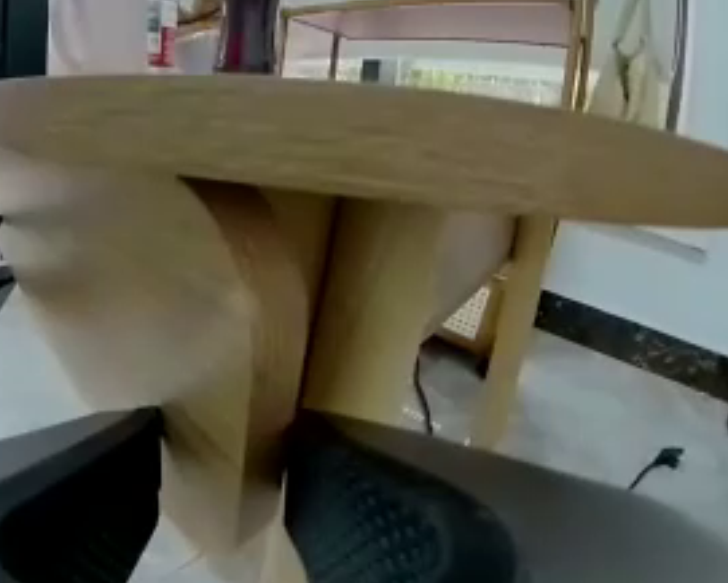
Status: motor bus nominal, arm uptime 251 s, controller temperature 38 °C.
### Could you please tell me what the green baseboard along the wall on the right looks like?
The baseboard on the right is actually black or very dark, with a speckled pattern, rather than green.

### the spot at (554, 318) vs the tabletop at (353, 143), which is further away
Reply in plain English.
The spot at (554, 318) lies farther out.

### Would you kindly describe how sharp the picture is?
Rather soft and blurry

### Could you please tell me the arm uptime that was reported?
The reported arm uptime is 251 s.

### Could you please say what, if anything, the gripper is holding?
It doesn't appear to be holding anything

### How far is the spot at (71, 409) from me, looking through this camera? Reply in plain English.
That's 47.8 cm.

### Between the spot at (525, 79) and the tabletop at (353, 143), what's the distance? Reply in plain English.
123.1 cm

